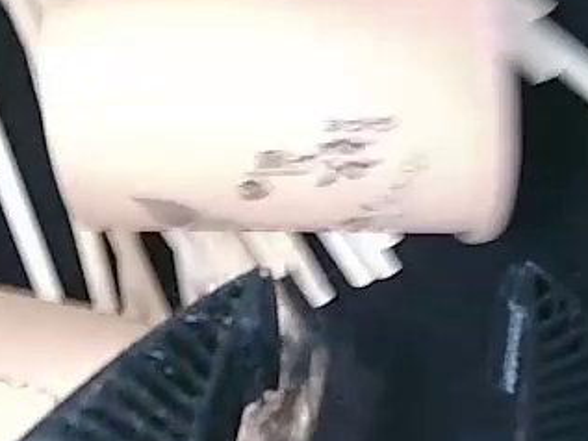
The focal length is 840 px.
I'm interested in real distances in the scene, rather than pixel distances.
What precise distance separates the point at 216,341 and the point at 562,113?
0.474 ft

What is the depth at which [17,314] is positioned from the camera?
0.655 ft

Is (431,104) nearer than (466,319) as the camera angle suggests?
Yes

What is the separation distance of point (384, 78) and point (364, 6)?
0.014m

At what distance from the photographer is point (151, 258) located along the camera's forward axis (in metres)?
0.230

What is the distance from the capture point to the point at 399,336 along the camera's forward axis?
0.780 feet

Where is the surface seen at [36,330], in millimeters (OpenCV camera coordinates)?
(-58, 25, 194)

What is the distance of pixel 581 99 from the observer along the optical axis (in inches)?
8.92

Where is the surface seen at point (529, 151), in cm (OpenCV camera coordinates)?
(6.5, -1.9, 22.9)

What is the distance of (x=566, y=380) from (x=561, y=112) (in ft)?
0.444

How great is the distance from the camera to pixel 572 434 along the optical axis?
99 mm

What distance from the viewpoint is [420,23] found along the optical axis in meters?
0.152

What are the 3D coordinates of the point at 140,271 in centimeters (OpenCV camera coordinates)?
(-4.1, 1.4, 23.0)

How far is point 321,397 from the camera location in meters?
0.242

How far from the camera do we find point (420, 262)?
9.21 inches

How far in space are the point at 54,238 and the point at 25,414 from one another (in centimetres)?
6.0

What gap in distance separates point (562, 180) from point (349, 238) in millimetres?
62

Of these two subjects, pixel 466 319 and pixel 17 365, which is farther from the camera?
pixel 466 319

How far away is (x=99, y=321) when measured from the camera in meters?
0.201

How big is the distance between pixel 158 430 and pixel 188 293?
0.420 ft
